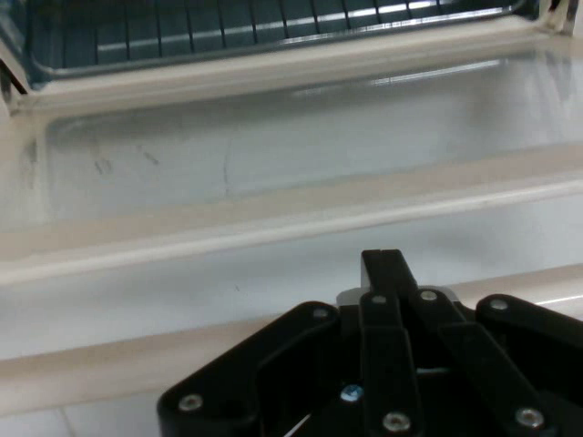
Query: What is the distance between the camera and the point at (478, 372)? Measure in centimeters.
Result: 10.6 cm
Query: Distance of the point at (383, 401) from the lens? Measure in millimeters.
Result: 100 mm
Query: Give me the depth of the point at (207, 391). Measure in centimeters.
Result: 11.0 cm
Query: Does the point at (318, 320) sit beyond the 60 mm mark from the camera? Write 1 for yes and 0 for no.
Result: 1
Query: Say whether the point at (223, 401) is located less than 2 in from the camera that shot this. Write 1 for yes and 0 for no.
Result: 0
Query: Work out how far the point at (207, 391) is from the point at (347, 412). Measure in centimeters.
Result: 2.8 cm
